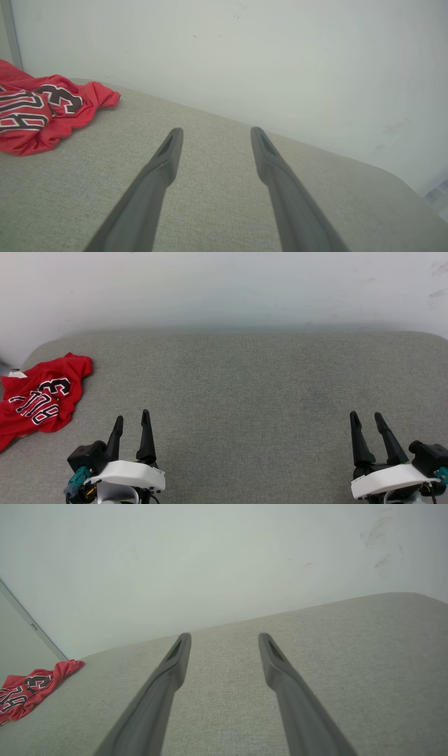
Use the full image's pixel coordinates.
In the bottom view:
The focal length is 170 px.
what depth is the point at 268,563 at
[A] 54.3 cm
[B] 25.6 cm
A
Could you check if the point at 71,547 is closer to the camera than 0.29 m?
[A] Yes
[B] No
B
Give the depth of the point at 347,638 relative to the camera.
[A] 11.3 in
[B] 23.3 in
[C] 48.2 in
A
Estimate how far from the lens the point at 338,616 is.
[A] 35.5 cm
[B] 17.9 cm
A
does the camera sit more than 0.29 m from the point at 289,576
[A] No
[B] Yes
B
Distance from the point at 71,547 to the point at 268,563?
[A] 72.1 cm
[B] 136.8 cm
A
